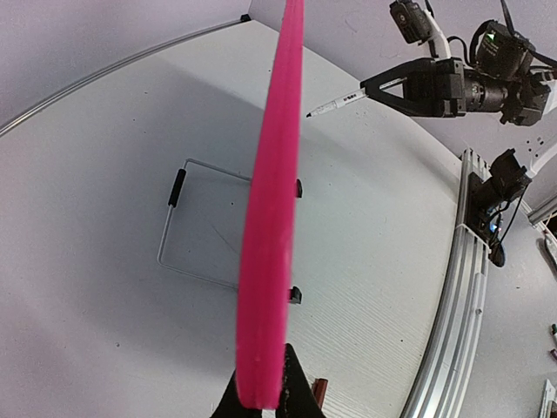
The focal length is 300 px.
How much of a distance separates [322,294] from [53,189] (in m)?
0.38

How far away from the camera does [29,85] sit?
356 mm

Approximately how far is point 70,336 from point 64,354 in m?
0.02

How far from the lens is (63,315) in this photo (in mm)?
250

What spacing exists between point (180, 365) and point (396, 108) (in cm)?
35.9

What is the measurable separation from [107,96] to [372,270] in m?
0.51

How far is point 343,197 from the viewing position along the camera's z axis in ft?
1.51

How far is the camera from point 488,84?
275 mm

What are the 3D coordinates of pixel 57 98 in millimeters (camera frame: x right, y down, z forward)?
(-373, -183, 401)

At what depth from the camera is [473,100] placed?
28.1cm

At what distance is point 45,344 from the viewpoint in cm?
22.7

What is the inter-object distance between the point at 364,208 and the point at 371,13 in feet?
1.71

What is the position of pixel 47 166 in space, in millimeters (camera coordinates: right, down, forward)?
(-314, -52, 333)

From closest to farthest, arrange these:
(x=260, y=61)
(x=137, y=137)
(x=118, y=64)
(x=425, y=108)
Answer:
(x=425, y=108)
(x=137, y=137)
(x=118, y=64)
(x=260, y=61)

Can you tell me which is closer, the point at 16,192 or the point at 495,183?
the point at 16,192

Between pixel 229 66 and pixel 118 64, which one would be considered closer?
pixel 118 64

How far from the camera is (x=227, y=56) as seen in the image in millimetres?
597

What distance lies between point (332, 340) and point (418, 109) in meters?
0.29

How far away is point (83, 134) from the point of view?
379 millimetres

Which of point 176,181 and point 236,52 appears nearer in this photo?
point 176,181

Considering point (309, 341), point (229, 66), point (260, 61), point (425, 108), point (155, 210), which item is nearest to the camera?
point (425, 108)

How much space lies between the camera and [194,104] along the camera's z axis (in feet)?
1.57

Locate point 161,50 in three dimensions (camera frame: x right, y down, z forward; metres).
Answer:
(-0.239, -0.335, 0.557)
